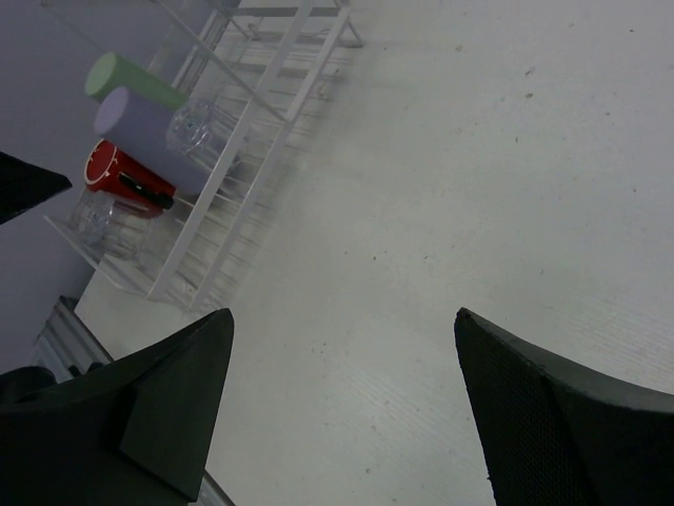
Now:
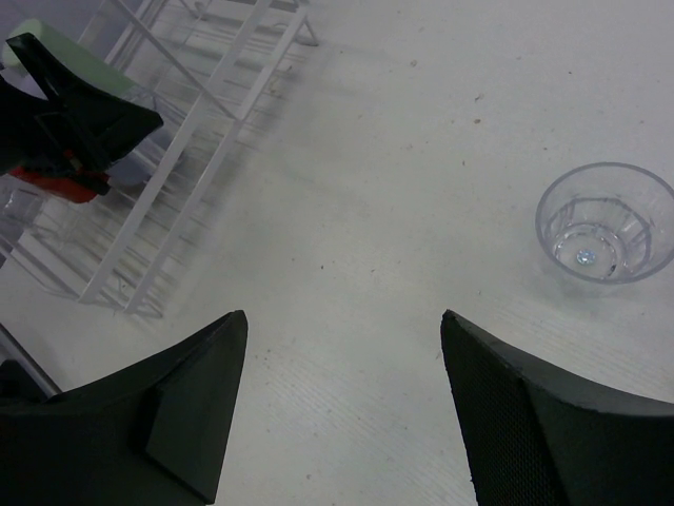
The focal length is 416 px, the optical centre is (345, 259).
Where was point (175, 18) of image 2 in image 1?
[231, 42]
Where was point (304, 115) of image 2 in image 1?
[352, 113]
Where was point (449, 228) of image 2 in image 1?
[504, 207]
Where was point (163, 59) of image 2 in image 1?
[221, 80]
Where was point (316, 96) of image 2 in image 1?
[362, 93]
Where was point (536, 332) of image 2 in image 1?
[610, 310]
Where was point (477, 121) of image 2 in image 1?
[529, 96]
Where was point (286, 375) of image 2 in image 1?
[342, 368]
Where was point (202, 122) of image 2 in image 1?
[257, 132]
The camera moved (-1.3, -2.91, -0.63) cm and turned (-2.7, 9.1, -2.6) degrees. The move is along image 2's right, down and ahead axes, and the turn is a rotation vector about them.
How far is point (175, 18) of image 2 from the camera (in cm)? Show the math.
Match in image 1: (231, 42)
Lens distortion: small
With the camera's turn undone = (231, 42) rotated by (2.7, -9.1, 2.6) degrees = (163, -4)
Parallax in y = -4 - 18 = -22 px
Pixels from centre = -4 - 259 = -263 px
Depth = (focal length * move down - pixels from centre * move ahead) / parallax = (416 * (-2.91) - (-263) * (-0.63)) / (-22) = (-1210.56 - 165.69) / (-22) = -1376.25 / (-22) = 62.6 cm
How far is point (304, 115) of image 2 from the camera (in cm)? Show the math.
Match in image 1: (352, 113)
Lens distortion: small
With the camera's turn undone = (352, 113) rotated by (2.7, -9.1, 2.6) degrees = (292, 88)
Parallax in y = 88 - 115 = -27 px
Pixels from centre = 88 - 259 = -171 px
Depth = (focal length * move down - pixels from centre * move ahead) / parallax = (416 * (-2.91) - (-171) * (-0.63)) / (-27) = (-1210.56 - 107.73) / (-27) = -1318.29 / (-27) = 48.8 cm
